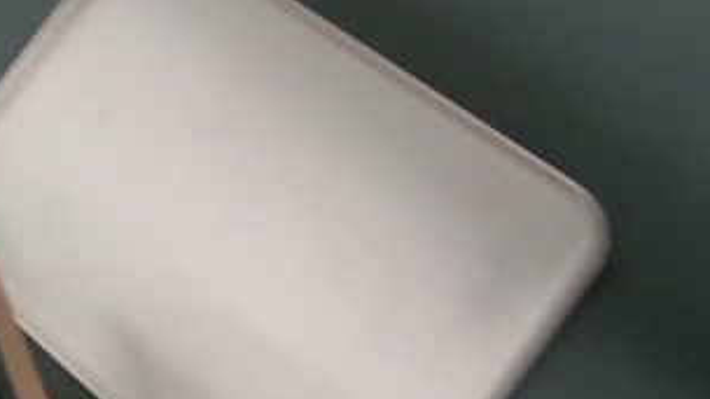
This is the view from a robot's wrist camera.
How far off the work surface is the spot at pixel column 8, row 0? Approx. 0.0 cm
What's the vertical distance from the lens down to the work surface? Approx. 52.9 cm
